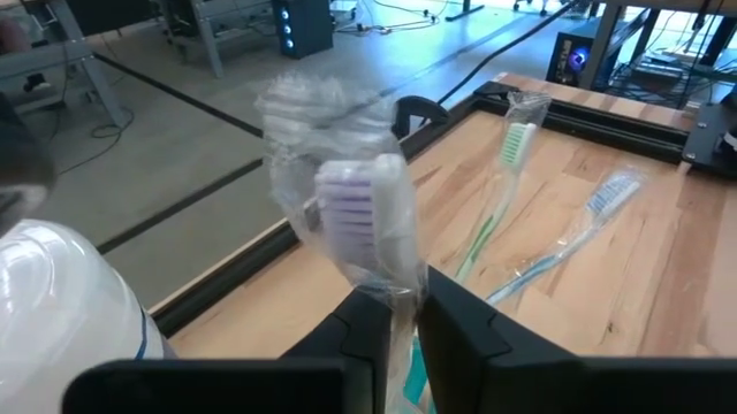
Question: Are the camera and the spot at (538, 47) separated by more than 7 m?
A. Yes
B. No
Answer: B

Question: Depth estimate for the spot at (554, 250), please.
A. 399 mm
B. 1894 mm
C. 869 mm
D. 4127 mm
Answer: A

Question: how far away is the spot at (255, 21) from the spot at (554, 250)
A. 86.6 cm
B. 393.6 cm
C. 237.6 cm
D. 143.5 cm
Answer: B

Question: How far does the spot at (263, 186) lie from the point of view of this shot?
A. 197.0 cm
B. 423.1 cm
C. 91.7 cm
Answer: A

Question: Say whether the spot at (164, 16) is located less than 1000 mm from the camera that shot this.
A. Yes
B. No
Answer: B

